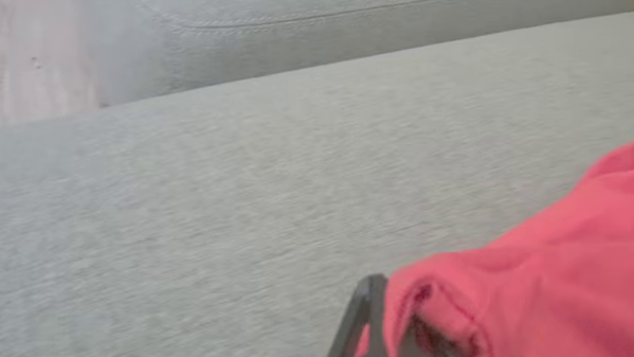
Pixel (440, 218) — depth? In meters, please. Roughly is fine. 0.21
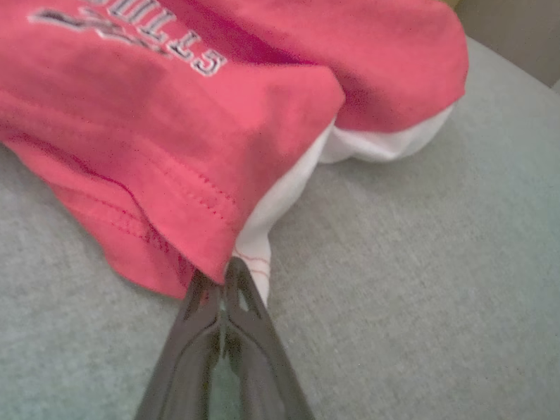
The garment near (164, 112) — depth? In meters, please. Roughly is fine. 0.10
